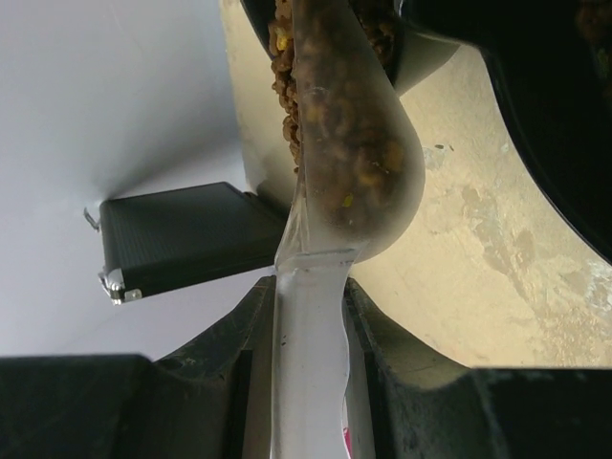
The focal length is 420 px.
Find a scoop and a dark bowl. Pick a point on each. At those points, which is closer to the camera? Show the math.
Scoop: pixel (360, 174), depth ≈ 10.9 cm
Dark bowl: pixel (423, 53), depth ≈ 14.0 cm
Compare the depths: 10.9 < 14.0
Closer: scoop
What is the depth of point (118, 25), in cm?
38.1
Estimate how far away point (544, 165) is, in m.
0.108
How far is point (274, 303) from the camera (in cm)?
12.1
